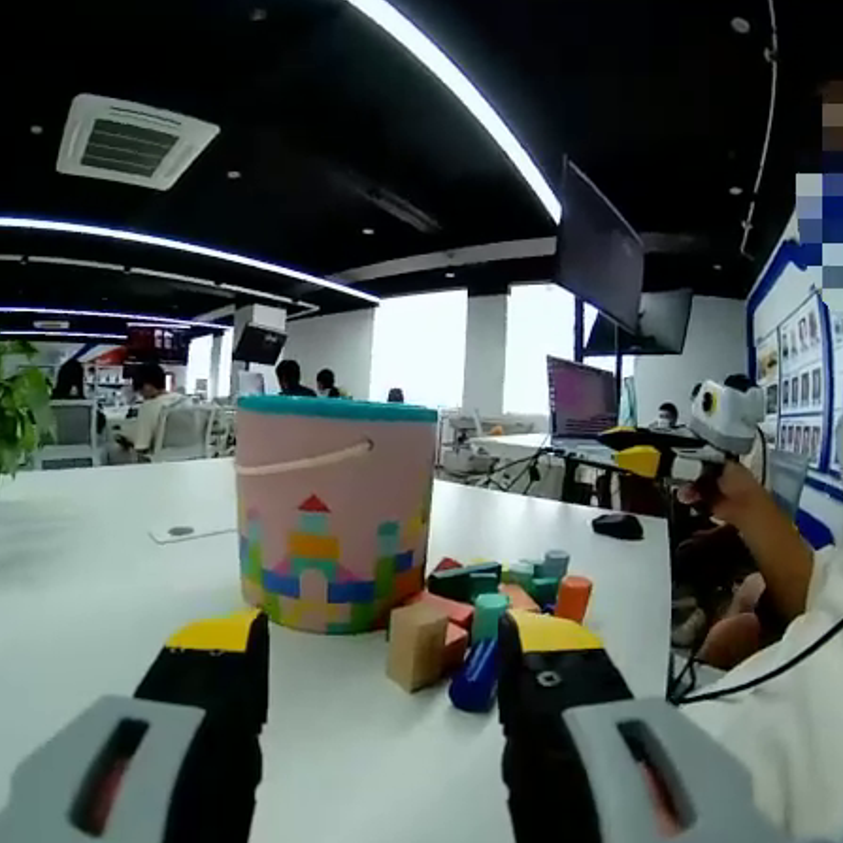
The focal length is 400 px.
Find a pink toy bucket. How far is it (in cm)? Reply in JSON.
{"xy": [336, 517], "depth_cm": 31.0}
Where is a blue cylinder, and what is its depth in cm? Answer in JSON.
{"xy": [476, 674], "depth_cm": 23.0}
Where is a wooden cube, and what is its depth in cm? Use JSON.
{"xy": [417, 647], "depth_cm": 24.3}
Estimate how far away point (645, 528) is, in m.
0.63
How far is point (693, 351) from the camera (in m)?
3.28
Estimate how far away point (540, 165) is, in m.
2.01
